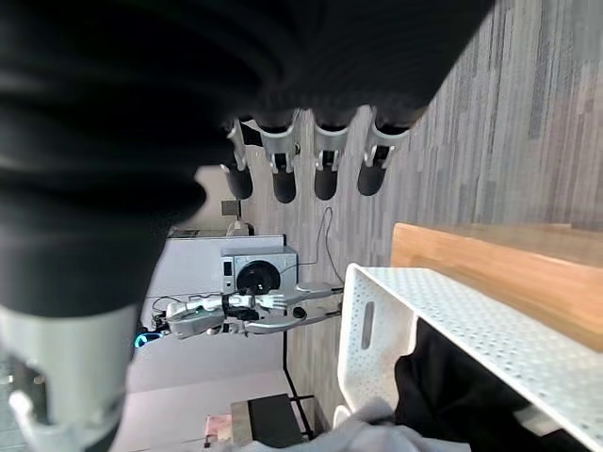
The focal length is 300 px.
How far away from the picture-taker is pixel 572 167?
658 mm

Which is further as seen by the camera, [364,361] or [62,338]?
[364,361]

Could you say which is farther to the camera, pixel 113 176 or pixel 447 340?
pixel 447 340

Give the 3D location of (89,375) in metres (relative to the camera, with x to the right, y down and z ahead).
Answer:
(-0.057, 0.039, 0.086)

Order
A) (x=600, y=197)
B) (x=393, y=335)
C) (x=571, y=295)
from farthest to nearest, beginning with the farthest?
1. (x=600, y=197)
2. (x=393, y=335)
3. (x=571, y=295)

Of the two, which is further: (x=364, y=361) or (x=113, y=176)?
(x=364, y=361)

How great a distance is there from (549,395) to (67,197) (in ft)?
0.949

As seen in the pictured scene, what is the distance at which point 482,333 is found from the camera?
0.941ft

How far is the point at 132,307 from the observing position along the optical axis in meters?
0.082

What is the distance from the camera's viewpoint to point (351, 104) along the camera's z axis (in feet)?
0.250

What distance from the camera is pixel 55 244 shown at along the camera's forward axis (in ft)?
0.203

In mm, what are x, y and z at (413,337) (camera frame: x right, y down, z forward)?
(224, 173, 530)

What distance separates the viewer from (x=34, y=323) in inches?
2.82

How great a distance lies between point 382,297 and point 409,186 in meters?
0.848

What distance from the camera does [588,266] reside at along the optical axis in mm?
278

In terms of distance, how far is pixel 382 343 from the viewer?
53.3 cm

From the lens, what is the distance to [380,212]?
4.717ft

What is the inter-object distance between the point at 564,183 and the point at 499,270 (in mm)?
514

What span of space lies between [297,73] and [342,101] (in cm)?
1.5

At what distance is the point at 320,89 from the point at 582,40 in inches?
35.26

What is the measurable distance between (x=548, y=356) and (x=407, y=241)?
0.306 m

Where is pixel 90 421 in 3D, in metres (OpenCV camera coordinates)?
(-0.063, 0.058, 0.096)

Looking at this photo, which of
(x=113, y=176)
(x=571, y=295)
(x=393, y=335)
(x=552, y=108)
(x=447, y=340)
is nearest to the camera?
(x=113, y=176)
